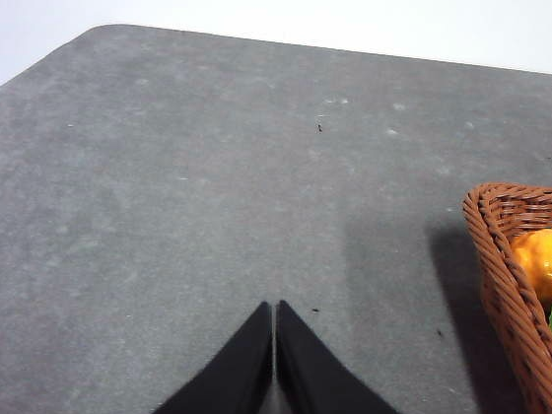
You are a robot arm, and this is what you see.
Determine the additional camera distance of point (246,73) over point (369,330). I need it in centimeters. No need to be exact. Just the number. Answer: 33
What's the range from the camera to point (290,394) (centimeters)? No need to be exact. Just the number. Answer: 9
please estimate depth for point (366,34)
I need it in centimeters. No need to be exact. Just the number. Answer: 71
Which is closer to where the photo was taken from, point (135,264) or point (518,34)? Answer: point (135,264)
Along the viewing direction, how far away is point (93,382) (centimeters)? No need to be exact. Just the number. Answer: 23
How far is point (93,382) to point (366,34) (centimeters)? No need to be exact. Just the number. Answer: 64
